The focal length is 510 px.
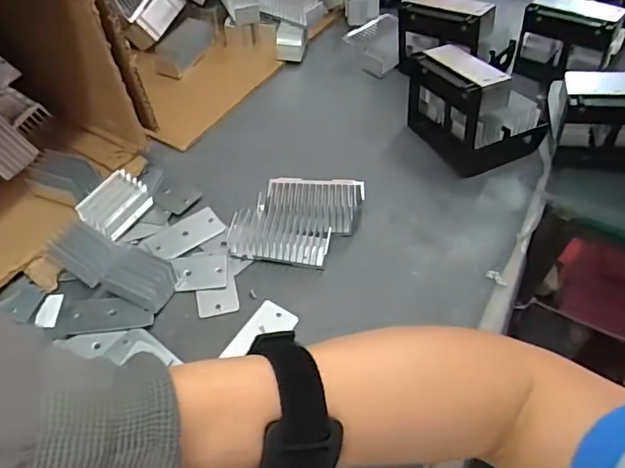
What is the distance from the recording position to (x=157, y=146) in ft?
1.866

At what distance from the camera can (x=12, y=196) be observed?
510 mm

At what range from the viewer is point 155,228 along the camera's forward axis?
504 millimetres

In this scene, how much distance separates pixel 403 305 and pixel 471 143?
0.621 ft

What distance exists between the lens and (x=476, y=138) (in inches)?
20.43

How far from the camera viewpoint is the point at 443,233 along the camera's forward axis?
497 millimetres

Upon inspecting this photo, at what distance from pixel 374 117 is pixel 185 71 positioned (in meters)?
0.250

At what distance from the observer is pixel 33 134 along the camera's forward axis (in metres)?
0.556

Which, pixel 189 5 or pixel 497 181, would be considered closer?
pixel 497 181

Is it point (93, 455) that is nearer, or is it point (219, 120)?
point (93, 455)

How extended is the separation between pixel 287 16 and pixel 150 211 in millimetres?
322

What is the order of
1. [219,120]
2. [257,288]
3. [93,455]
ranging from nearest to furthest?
[93,455], [257,288], [219,120]

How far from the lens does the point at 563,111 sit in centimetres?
52.3

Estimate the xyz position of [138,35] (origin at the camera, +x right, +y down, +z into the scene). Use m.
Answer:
(-0.222, -0.255, 0.660)

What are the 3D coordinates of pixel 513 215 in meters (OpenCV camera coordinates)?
(0.204, -0.019, 0.511)

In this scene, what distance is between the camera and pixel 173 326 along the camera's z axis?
1.442 ft

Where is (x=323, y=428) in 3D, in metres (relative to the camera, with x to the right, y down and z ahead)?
(0.005, 0.083, 0.218)

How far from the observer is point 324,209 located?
487 mm

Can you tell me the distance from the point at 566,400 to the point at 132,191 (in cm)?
40.8

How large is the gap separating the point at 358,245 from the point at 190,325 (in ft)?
0.565

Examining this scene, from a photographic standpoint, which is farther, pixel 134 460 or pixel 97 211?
pixel 97 211

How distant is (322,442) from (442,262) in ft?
0.943

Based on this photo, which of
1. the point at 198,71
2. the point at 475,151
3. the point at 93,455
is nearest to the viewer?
the point at 93,455
